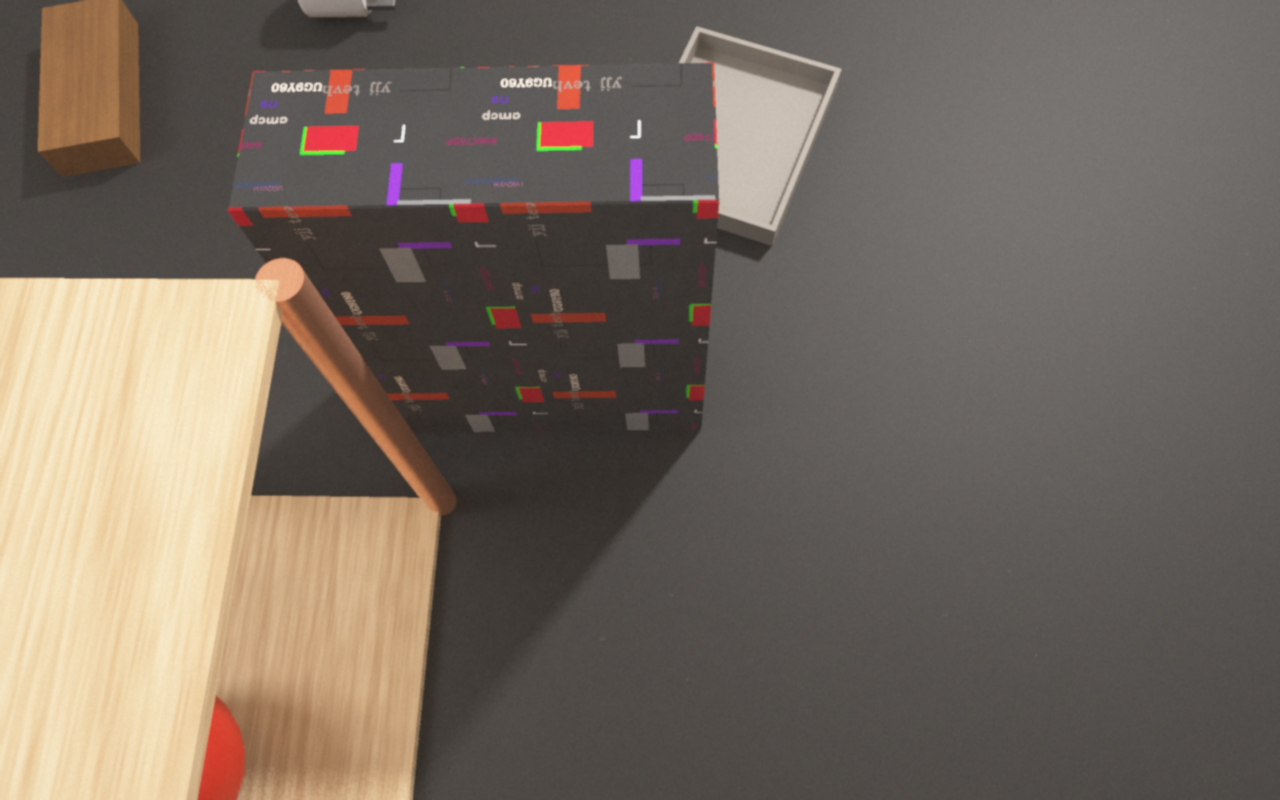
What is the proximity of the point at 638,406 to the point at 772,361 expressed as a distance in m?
0.09

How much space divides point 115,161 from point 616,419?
1.155 feet

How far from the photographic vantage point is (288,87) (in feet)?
1.18

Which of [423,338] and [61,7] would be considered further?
[61,7]

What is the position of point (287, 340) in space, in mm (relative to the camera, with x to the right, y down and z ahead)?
(-198, -33, 564)

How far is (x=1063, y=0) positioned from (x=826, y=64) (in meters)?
0.16

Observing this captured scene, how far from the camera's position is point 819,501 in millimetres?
520

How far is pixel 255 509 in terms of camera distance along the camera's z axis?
520 mm

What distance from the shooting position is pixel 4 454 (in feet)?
0.94

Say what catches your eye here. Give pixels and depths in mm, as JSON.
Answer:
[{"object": "block", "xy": [89, 87], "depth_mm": 604}]

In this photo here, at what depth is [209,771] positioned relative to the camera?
41.8cm

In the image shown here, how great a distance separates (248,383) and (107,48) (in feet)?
1.44

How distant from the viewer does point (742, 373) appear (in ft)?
1.80

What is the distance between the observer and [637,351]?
17.53 inches

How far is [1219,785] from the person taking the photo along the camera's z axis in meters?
0.46

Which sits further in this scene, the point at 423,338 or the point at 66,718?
the point at 423,338

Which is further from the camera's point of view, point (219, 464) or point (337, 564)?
point (337, 564)

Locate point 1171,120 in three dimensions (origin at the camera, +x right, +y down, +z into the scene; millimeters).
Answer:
(319, -168, 603)
